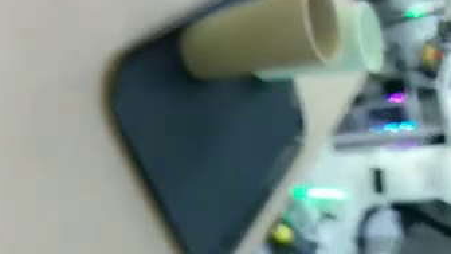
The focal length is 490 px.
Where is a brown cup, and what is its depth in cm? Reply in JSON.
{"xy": [287, 27], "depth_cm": 44.0}
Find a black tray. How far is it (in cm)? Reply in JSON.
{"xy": [212, 145], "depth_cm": 57.0}
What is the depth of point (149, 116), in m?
0.482
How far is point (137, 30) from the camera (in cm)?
47.6
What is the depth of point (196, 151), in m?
0.544
